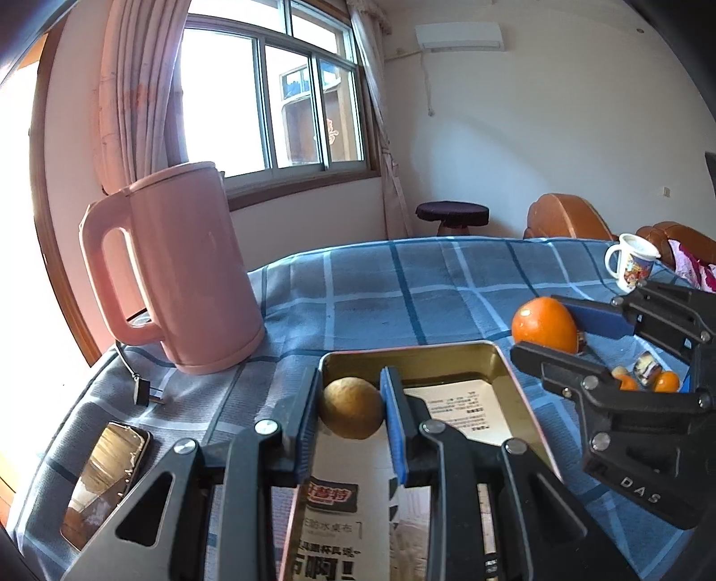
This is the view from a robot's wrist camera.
Operator: Need to know how much deeper the spot at x=351, y=256 is than the spot at x=163, y=273.
Robot: 0.183 metres
Operator: Report the depth value at the spot at x=424, y=231.
Robot: 2.419 metres
Operator: Which of these is closer to the viewer: the spot at x=216, y=336 or the spot at x=168, y=218?
Robot: the spot at x=168, y=218
Operator: depth of the spot at x=411, y=237
Robot: 2.469 metres
Operator: From the spot at x=168, y=218, how far is the spot at x=351, y=256?
Robot: 0.268 metres
